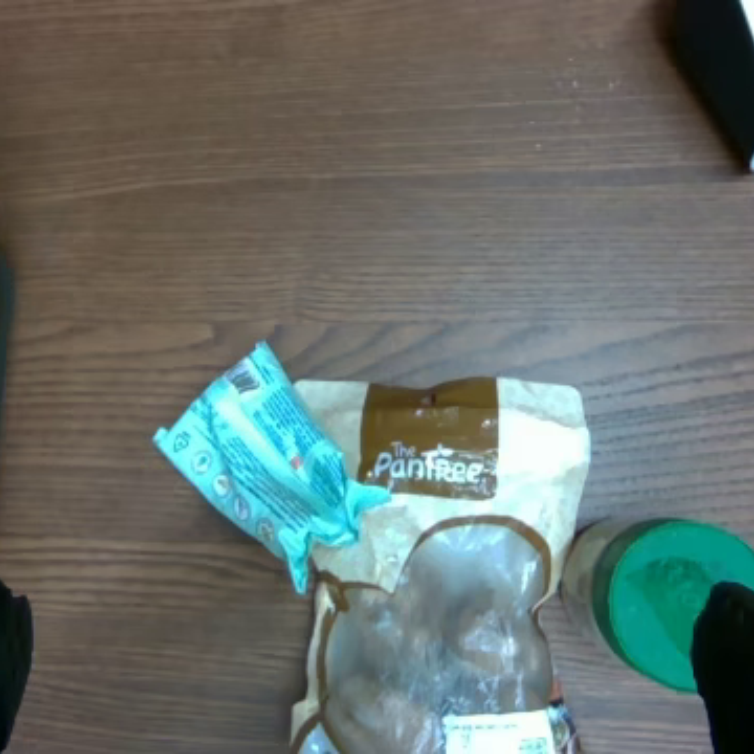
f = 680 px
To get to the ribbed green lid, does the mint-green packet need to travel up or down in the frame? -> down
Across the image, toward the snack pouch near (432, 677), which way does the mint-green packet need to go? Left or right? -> right
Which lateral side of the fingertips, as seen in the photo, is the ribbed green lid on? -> right
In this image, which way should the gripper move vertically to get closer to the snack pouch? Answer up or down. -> down
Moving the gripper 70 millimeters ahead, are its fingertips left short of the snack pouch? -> yes
